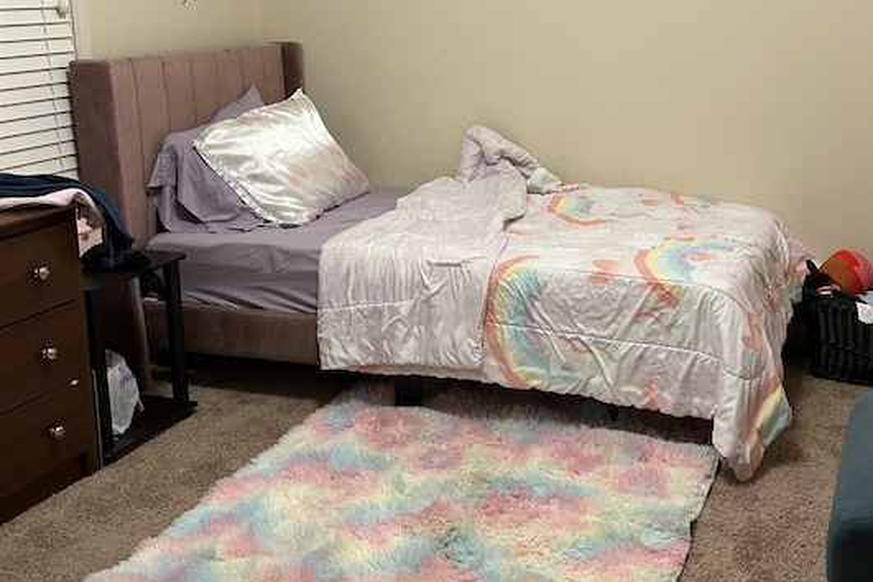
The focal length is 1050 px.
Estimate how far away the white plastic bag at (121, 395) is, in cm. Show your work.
Opposite edges: (109, 350), (117, 439)
Physical span ≈ 25.7 cm
Span in pixels = √((117 - 109)² + (439 - 350)²) = 89 px
Depth = focal length × physical span / span in pixels = 1050 × 25.7 / 89 = 303.2 cm
